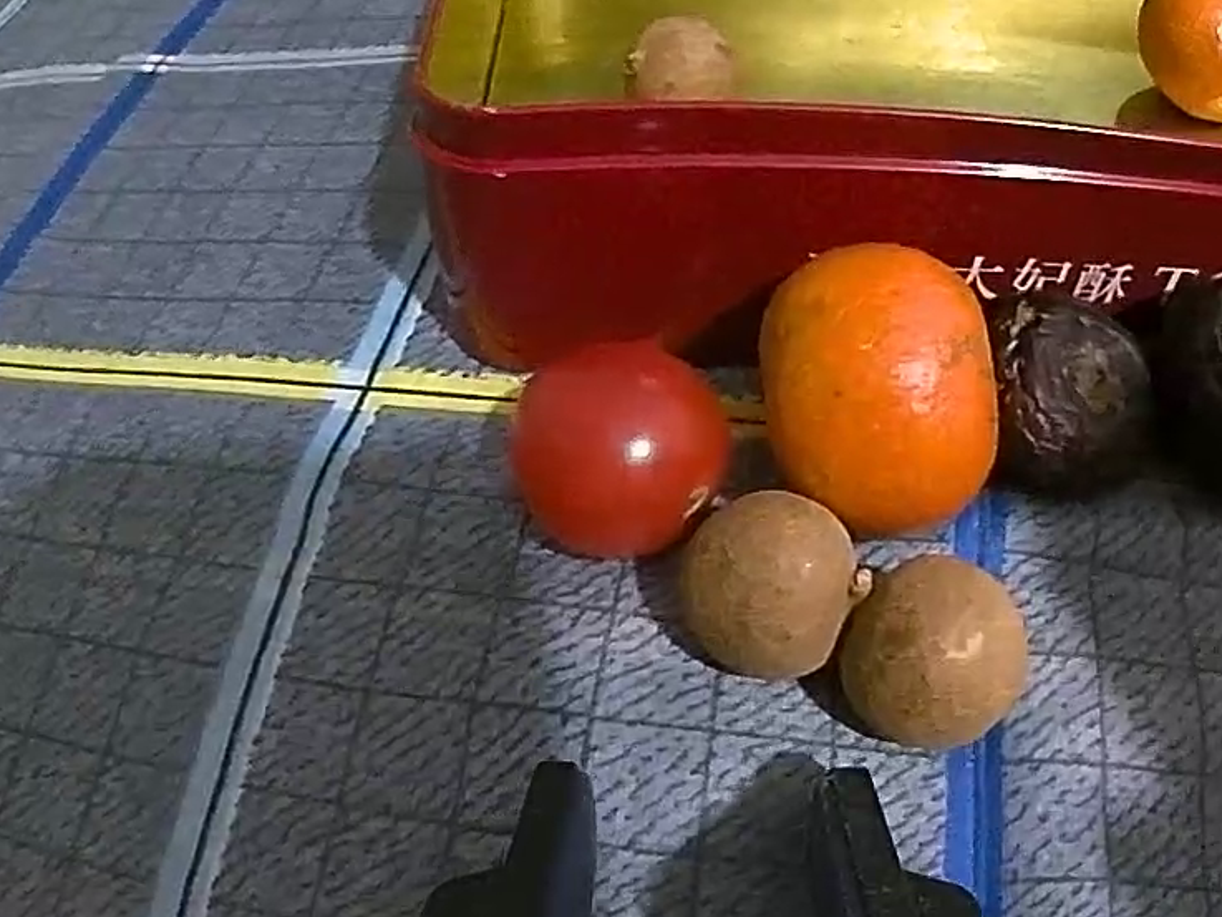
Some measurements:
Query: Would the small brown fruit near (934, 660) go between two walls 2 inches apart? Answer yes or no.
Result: yes
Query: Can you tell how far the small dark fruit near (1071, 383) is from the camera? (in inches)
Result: 5.7 inches from the camera.
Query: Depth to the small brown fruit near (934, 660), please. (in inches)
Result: Looks like 4.7 inches.
